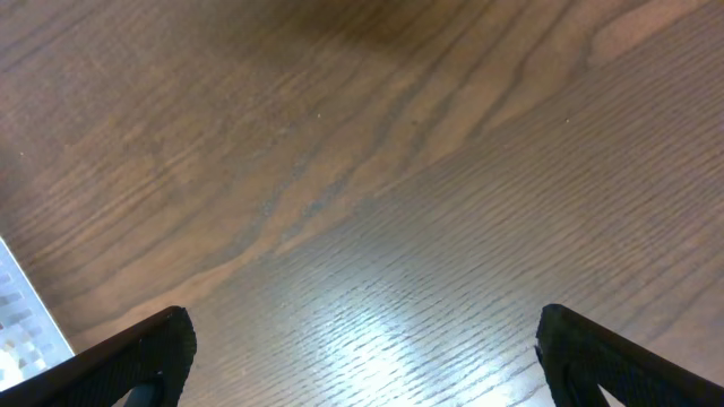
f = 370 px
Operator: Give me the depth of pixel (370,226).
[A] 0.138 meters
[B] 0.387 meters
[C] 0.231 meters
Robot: C
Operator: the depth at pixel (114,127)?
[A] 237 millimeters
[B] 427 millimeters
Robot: A
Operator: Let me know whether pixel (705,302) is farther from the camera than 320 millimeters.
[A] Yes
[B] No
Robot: B
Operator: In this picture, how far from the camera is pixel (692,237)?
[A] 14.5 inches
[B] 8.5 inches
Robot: B
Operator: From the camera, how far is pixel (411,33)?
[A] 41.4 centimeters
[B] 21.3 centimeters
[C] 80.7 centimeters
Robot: B
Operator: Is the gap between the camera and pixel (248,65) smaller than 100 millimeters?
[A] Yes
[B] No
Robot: B
